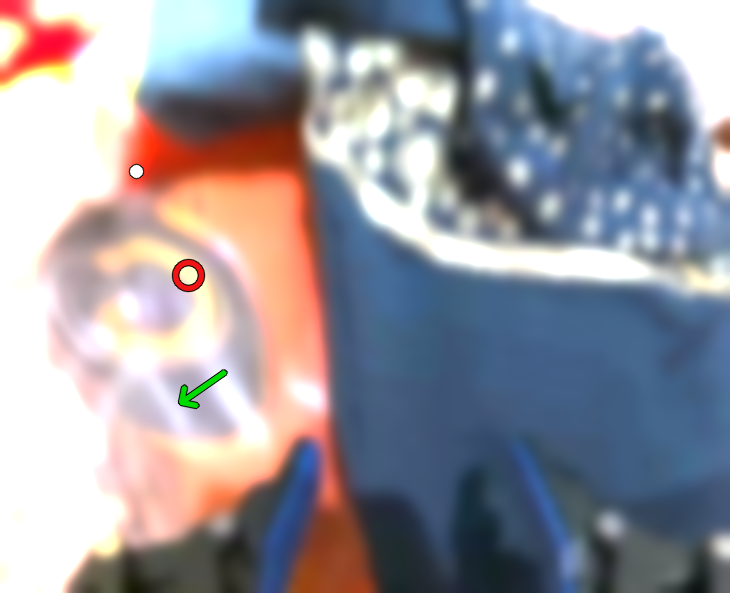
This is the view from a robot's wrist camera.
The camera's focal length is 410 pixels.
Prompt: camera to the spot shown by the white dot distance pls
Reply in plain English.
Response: Looking through the camera, the spot shown by the white dot is about 21.6 cm away.

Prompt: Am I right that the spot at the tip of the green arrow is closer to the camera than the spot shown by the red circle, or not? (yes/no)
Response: yes

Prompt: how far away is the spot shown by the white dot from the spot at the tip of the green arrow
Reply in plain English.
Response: The Euclidean distance from the spot at the tip of the green arrow to the spot shown by the white dot measures 15.1 cm.

